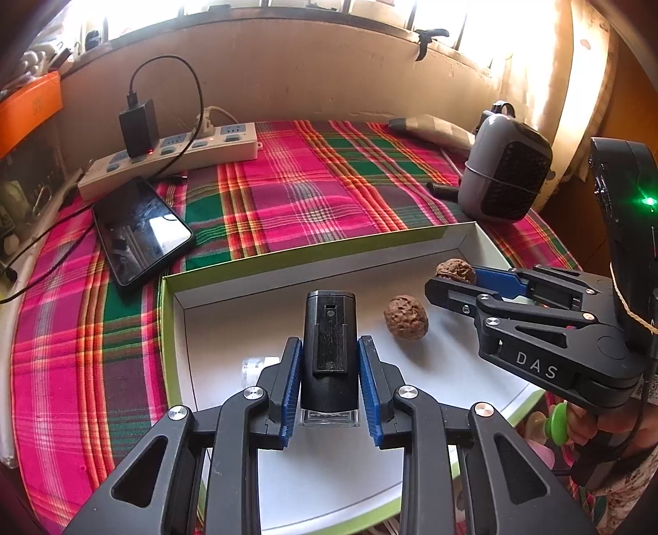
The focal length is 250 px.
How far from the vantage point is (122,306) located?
0.139 m

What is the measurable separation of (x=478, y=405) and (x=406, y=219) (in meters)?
0.202

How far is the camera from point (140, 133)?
0.655ft

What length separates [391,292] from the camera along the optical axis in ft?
0.586

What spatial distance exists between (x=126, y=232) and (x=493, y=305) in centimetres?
27.5

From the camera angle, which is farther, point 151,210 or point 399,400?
point 151,210

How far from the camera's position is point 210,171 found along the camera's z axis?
0.247 meters

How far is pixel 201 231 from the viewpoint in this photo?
190 mm

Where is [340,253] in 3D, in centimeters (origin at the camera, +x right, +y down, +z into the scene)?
(0.7, -1.7, 16.2)

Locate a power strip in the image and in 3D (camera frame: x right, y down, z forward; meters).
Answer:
(171, 153), at (-0.184, -0.148, 0.228)

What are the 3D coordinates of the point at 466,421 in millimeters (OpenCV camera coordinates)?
(45, 47, 65)

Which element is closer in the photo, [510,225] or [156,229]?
[156,229]

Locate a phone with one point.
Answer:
(140, 229)

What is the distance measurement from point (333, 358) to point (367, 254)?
3.49 inches

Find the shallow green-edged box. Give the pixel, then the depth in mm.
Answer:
[288,264], 152 mm

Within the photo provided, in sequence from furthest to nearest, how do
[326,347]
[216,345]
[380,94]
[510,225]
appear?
[380,94], [510,225], [216,345], [326,347]

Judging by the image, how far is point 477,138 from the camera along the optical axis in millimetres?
203

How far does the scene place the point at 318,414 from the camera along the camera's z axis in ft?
0.323

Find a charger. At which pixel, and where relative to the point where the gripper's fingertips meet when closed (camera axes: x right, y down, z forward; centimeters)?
[137,125], offset (-22.3, -21.4, 5.9)

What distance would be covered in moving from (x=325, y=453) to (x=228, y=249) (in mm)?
155

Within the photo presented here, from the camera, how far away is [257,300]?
16.0 cm
